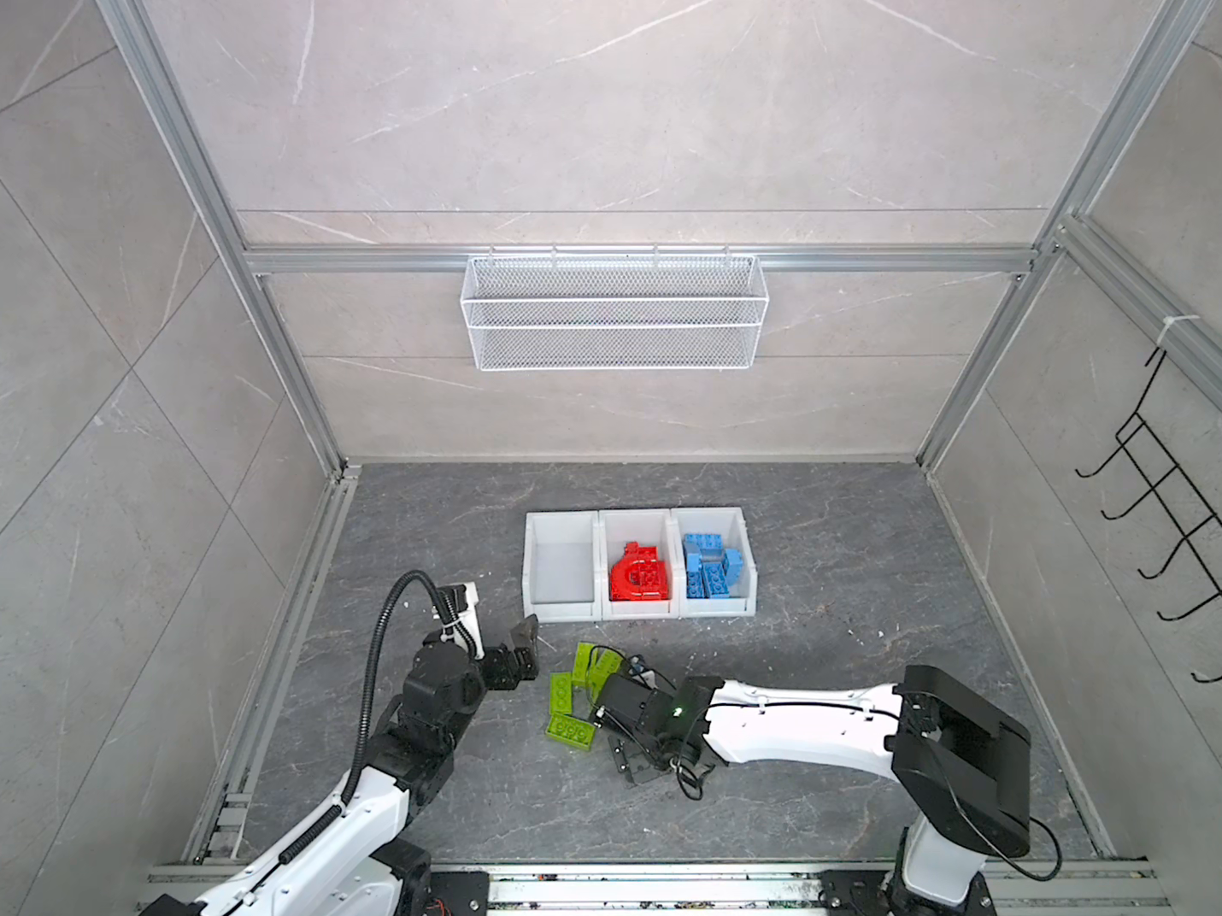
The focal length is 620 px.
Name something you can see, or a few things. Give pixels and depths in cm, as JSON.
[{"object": "blue lego in bin", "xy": [696, 584], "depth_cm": 102.1}, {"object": "green lego brick", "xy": [568, 728], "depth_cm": 87.2}, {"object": "red arch lego", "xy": [638, 573], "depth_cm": 101.5}]
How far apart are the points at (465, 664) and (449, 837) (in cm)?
31.7
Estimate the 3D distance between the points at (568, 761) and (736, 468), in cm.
64.0
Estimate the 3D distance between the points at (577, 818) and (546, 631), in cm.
28.2
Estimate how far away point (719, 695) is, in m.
0.60
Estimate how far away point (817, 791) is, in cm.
83.9
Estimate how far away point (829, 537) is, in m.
1.12
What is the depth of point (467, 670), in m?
0.64
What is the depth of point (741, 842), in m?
0.80
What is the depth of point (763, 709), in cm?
55.7
